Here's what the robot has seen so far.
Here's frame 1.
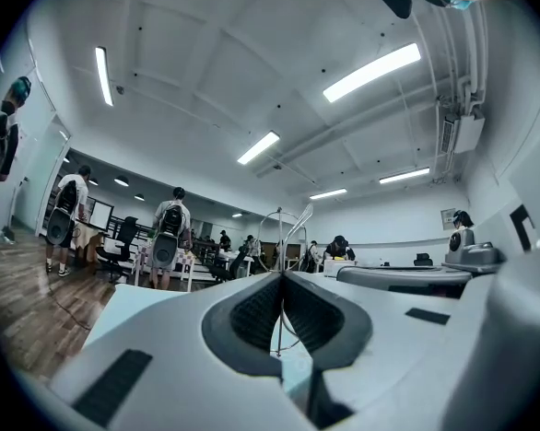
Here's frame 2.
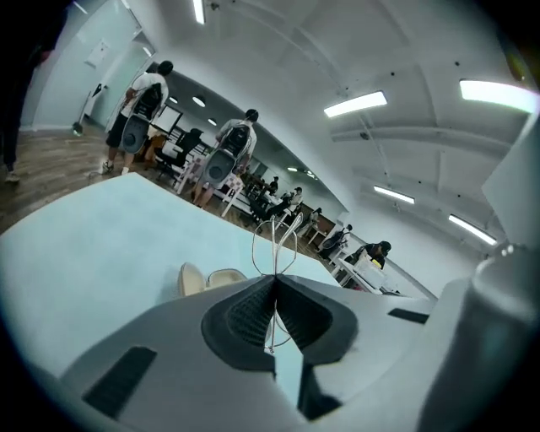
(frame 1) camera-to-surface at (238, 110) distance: 2.4 m
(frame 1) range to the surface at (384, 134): 2.0 m
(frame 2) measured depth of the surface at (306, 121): 2.9 m
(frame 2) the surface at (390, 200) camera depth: 3.5 m
